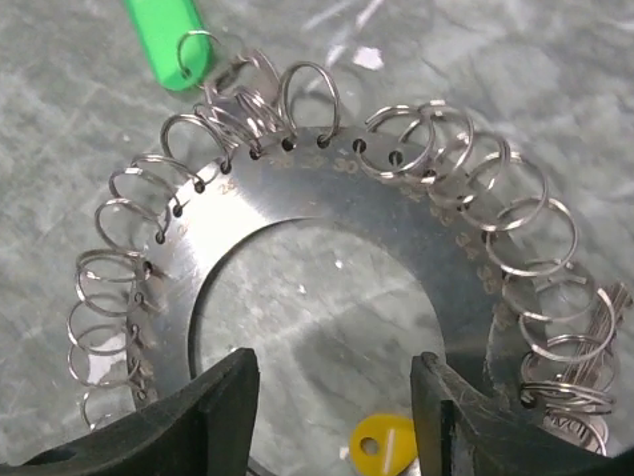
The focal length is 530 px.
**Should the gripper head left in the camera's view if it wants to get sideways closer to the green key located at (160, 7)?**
yes

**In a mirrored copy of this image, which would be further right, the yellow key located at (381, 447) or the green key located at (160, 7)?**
the green key

